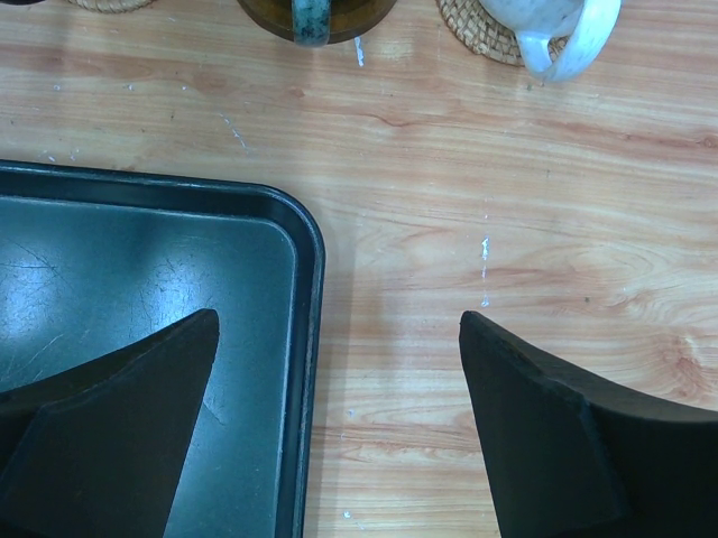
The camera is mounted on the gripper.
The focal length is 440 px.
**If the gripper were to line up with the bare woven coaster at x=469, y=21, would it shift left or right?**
right

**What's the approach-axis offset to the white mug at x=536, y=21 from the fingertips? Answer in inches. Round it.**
6

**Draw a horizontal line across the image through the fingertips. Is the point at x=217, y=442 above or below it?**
below

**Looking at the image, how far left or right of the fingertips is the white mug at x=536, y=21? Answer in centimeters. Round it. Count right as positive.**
10

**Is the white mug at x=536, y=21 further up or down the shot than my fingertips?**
up

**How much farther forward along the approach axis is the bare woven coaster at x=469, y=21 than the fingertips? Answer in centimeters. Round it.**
20

